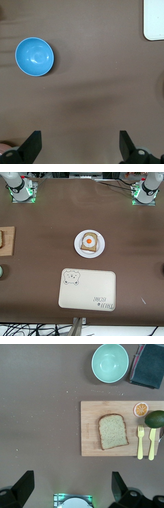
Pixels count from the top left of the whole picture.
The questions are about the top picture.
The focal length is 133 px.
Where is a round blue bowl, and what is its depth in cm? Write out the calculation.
Pixel: (34, 56)
Opposite edges: (15, 56), (53, 56)
Apparent size = 53 − 15 = 38 px
True size ≈ 13.5 cm
Depth = focal length × true size ÷ apparent size = 133 × 13.5 ÷ 38 = 47.2 cm
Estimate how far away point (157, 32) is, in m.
0.503
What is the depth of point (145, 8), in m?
0.486
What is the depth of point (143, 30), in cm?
50.2
